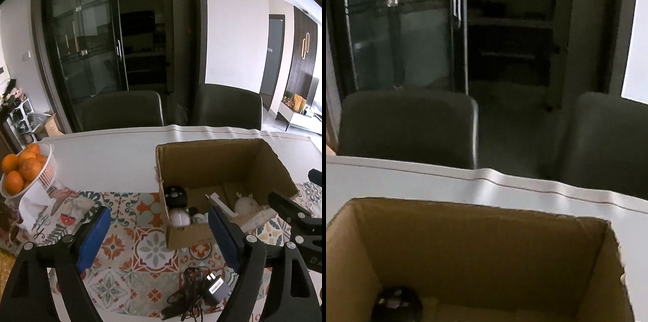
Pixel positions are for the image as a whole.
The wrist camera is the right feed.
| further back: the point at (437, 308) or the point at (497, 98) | the point at (497, 98) |
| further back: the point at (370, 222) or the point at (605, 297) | the point at (370, 222) |
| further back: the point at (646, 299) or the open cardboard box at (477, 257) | the point at (646, 299) |
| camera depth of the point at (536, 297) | 295 millimetres |
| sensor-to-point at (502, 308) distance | 316 millimetres |
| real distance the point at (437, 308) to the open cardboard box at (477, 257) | 101 millimetres |
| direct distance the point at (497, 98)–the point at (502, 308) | 2372 millimetres |
